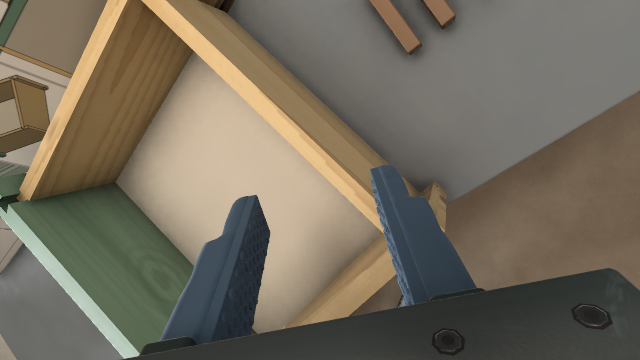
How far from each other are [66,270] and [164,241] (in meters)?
0.083

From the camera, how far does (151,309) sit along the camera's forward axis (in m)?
0.274

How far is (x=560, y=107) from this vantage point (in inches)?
8.92

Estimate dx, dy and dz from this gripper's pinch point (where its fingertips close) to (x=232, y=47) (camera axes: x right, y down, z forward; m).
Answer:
(-0.052, -0.090, 0.070)

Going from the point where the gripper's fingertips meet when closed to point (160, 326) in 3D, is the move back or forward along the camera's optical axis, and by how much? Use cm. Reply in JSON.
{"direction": "forward", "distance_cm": 11.6}

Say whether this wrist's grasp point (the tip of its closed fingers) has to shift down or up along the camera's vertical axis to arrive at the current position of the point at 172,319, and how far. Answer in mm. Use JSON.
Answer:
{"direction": "down", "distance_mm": 27}

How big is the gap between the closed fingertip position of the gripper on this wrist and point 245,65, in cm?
10.5

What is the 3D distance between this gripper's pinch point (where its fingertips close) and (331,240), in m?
0.135

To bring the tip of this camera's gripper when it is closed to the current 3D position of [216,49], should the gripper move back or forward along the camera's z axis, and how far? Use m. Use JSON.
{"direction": "forward", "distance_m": 0.047}

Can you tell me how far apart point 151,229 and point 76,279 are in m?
0.081

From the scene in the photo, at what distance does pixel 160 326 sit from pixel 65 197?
132mm

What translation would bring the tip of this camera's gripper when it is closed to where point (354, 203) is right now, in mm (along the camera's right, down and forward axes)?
(19, 3, 37)

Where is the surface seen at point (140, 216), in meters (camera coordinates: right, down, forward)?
(-0.163, 0.033, 0.333)

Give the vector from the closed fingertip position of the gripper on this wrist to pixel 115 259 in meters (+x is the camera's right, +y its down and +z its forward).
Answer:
(-0.159, 0.053, 0.133)

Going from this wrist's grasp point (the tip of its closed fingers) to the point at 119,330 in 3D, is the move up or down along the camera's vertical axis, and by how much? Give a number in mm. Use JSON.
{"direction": "down", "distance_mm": 93}

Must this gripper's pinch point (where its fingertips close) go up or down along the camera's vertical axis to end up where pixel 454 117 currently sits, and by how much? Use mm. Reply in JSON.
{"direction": "up", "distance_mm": 51}

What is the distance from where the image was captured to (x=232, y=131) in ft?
0.963

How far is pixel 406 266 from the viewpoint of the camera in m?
0.091

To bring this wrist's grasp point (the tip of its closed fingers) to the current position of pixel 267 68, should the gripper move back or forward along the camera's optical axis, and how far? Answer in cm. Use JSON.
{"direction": "forward", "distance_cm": 8.8}

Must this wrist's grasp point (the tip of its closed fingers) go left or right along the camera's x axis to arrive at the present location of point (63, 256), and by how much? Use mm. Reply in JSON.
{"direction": "left", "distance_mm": 182}
